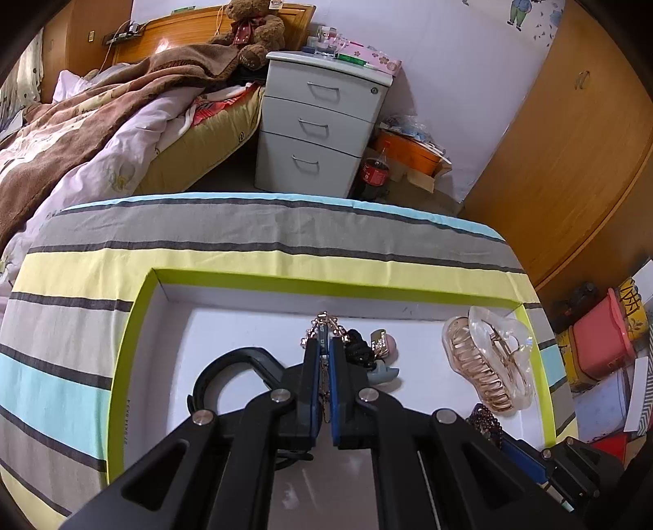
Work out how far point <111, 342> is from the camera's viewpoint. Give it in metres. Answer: 0.11 m.
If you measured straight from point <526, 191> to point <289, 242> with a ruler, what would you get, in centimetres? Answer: 95 cm.
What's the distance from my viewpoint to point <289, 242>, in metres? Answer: 0.19 m.
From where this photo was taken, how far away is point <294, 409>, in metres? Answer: 0.08 m.
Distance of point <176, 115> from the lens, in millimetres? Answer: 463 mm.
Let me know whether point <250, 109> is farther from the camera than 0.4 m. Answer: Yes.
